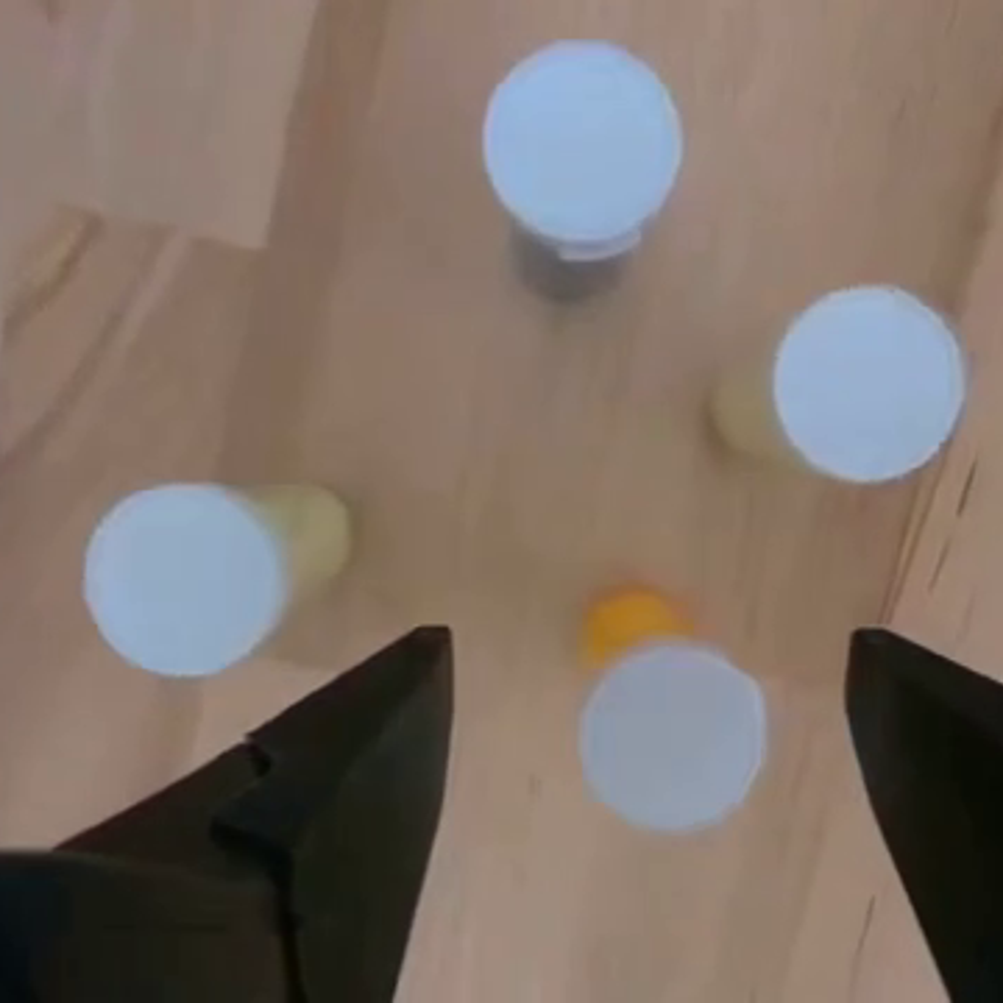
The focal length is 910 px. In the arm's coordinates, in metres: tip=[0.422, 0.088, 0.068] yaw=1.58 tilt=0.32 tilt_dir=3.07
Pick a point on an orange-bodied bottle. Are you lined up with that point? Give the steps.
Orange-bodied bottle: pixel (670, 731)
Going straight down, the gripper lands at: (649, 638)
Gap right in the picture ~ 0.003 m
Gap up in the picture ~ -0.012 m
Picture right, in the arm's axes = (cos(yaw), sin(yaw)) = (cos(1.58), sin(1.58)) = (-0.009, 1.000)
Picture up, in the arm's axes = (-sin(yaw), cos(yaw)) = (-1.000, -0.009)
Move = gap right * picture right + gap up * picture up = 0.003 * (-0.009, 1.000) + (-0.012) * (-1.000, -0.009) = (0.012, 0.003) m
Goal = tip + move = (0.422, 0.088) + (0.012, 0.003) = (0.434, 0.091) m
Distance to move = sqrt(0.012**2 + 0.003**2) = 0.012 m
Lined up (within 0.02 m)? 0.012 < 0.02, so yes
